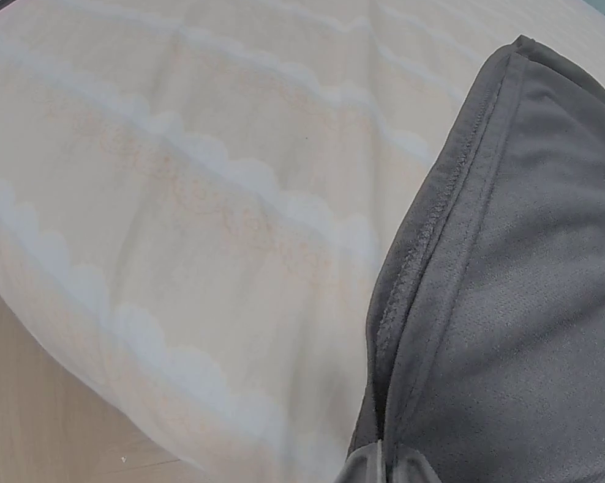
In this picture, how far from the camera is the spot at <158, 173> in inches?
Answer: 6 inches
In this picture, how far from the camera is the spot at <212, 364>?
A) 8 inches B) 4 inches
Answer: B
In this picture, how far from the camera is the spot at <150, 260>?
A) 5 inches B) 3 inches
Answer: A
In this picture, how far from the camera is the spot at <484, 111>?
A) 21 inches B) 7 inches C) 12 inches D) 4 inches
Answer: B
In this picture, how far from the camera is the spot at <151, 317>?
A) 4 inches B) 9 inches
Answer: A
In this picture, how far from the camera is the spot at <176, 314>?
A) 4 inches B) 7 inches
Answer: A
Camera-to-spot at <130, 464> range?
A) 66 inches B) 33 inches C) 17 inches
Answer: C
